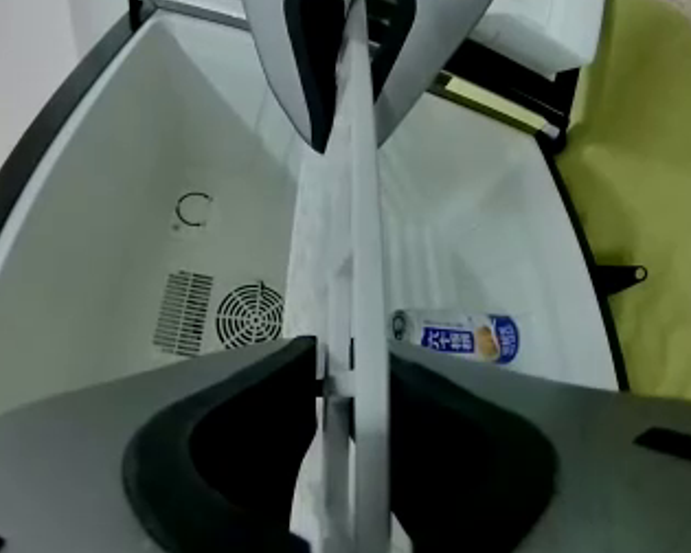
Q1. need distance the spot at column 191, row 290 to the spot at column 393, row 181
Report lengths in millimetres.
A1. 271 mm

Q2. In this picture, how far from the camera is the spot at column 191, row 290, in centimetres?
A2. 34.3 cm

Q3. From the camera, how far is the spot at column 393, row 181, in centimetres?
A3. 40.3 cm

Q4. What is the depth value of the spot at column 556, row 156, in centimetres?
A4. 35.6 cm

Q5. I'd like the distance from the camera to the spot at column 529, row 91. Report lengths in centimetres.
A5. 28.7 cm

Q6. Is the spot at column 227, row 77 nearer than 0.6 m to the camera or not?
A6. Yes

